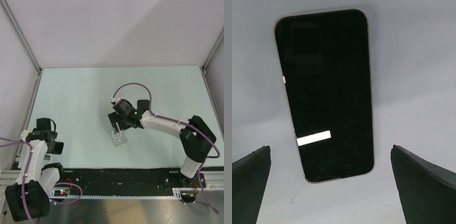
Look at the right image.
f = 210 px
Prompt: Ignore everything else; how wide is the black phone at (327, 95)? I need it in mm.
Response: around 71 mm

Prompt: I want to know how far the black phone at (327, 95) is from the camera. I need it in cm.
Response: around 17.3 cm

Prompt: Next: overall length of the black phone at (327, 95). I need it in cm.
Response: around 14.6 cm

